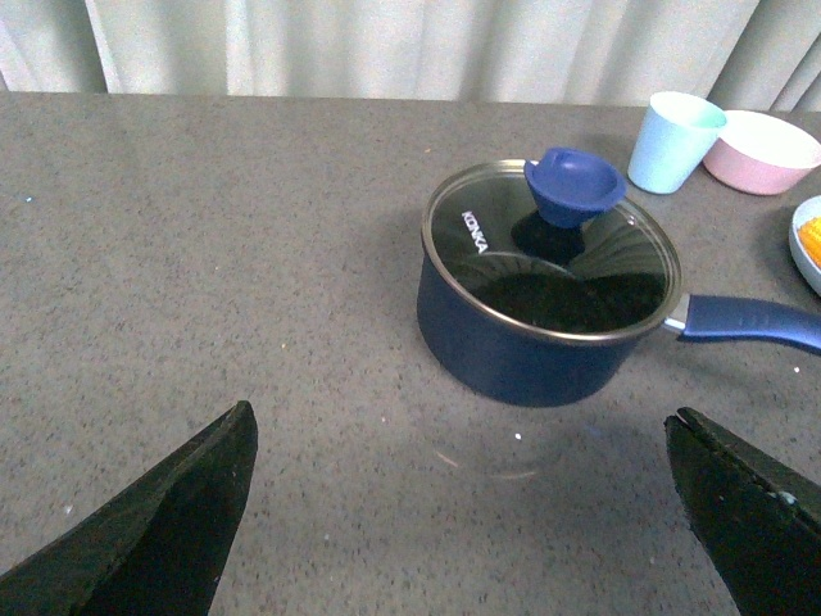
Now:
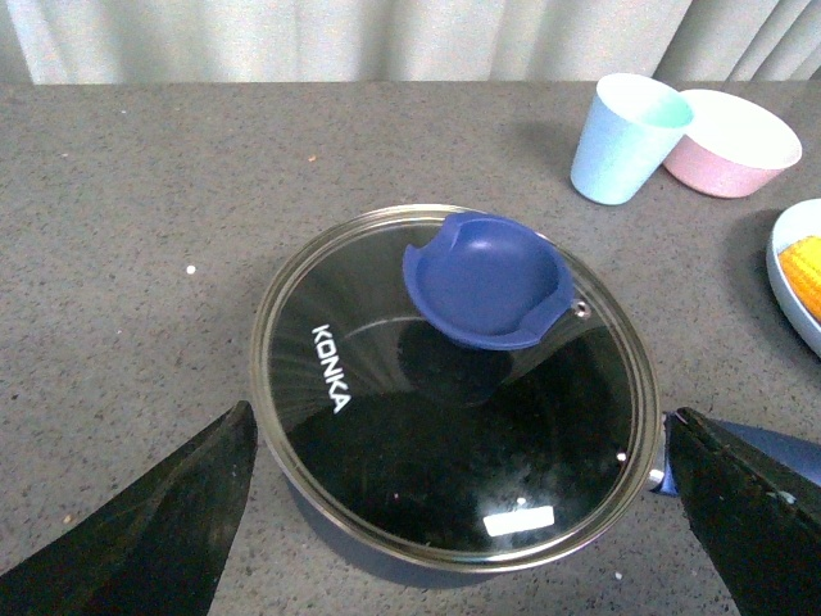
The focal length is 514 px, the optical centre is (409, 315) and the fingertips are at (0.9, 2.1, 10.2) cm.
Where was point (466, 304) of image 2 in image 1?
[562, 191]
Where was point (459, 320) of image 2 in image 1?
[558, 197]
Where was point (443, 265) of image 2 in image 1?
[547, 173]
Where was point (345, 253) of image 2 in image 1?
[475, 185]
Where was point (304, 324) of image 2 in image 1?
[456, 211]
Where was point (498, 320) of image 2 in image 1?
[580, 200]
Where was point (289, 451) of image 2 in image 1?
[449, 274]
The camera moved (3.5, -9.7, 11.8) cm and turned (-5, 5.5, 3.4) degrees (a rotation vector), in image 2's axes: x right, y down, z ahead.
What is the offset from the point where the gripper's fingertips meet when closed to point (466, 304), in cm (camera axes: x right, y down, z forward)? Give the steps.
Same point in image 1: (562, 191)
Lens distortion: small
With the camera's turn undone = (562, 191) rotated by (5, -5.5, -3.4) degrees = (504, 138)
Parallax in y = 138 - 304 = -166 px
Pixels from centre = 138 - 315 = -177 px
Depth = (focal length × move down - pixels from centre × move ahead) / parallax = (514 × (-9.7) - (-177) × 11.8) / (-166) = (-4985.8 - (-2088.6)) / (-166) = -2897.2 / (-166) = 17.5 cm
Right of the camera = (x - centre x) × depth / focal length = (466 - 409) × 17.5 / 514 = 1.9 cm
Down from the camera = (y - centre y) × depth / focal length = (304 - 315) × 17.5 / 514 = -0.4 cm
From the fingertips = (right, down, depth) - fingertips = (1.9, -0.4, 17.5) - (0.9, 2.1, 10.2) = (1.0, -2.5, 7.3) cm
Is that point where the fingertips would close? no
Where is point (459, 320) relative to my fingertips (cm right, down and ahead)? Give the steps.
Same point in image 1: (558, 197)
Lens distortion: small
With the camera's turn undone = (558, 197) rotated by (5, -5.5, -3.4) degrees = (500, 145)
Parallax in y = 145 - 320 = -175 px
Pixels from centre = 145 - 315 = -170 px
Depth = (focal length × move down - pixels from centre × move ahead) / parallax = (514 × (-9.7) - (-170) × 11.8) / (-175) = (-4985.8 - (-2006)) / (-175) = -2979.8 / (-175) = 17.0 cm
Right of the camera = (x - centre x) × depth / focal length = (459 - 409) × 17.0 / 514 = 1.7 cm
Down from the camera = (y - centre y) × depth / focal length = (320 - 315) × 17.0 / 514 = 0.2 cm
From the fingertips = (right, down, depth) - fingertips = (1.7, 0.2, 17.0) - (0.9, 2.1, 10.2) = (0.8, -1.9, 6.8) cm
Is that point where the fingertips would close? no
